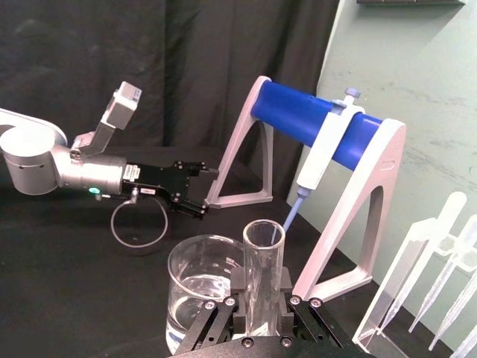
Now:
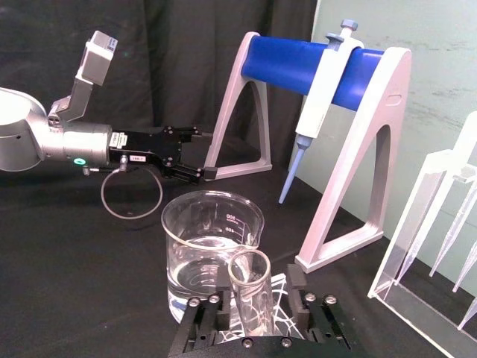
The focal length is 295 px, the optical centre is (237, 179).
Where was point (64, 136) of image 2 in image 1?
[83, 167]
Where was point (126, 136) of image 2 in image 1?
[139, 169]
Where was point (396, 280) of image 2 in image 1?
[379, 328]
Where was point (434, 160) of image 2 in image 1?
[418, 228]
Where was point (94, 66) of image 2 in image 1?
[119, 114]
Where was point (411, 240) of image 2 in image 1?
[394, 295]
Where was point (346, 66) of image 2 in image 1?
[347, 128]
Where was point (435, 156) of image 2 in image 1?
[420, 224]
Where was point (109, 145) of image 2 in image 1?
[123, 177]
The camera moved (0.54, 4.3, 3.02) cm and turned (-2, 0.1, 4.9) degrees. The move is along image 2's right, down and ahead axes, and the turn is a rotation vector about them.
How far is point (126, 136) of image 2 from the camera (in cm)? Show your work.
In image 1: (139, 169)
Lens distortion: small
Without the rotation = (139, 169) rotated by (2, -0.1, -4.9) degrees = (137, 167)
Disparity in y = 167 - 136 = 31 px
Pixels from centre = 167 - 179 = -12 px
Depth = (focal length · move down - pixels from centre · move ahead) / disparity = (295 · 4.3 - (-12) · 3.02) / 31 = (1268.5 - (-36.24)) / 31 = 1304.74 / 31 = 42.1 cm
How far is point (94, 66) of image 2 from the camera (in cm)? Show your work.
In image 1: (119, 114)
Lens distortion: small
Without the rotation = (119, 114) rotated by (2, -0.1, -4.9) degrees = (112, 114)
Disparity in y = 114 - 66 = 48 px
Pixels from centre = 114 - 179 = -65 px
Depth = (focal length · move down - pixels from centre · move ahead) / disparity = (295 · 4.3 - (-65) · 3.02) / 48 = (1268.5 - (-196.3)) / 48 = 1464.8 / 48 = 30.5 cm
